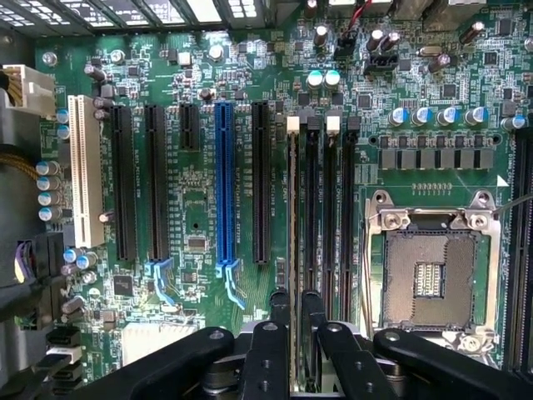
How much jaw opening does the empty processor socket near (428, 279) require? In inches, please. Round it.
2 in
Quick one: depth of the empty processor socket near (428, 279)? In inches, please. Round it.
7 in
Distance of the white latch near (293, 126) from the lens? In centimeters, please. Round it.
17 cm
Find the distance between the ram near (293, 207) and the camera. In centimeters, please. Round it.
19 cm
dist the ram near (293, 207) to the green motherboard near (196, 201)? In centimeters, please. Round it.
6 cm
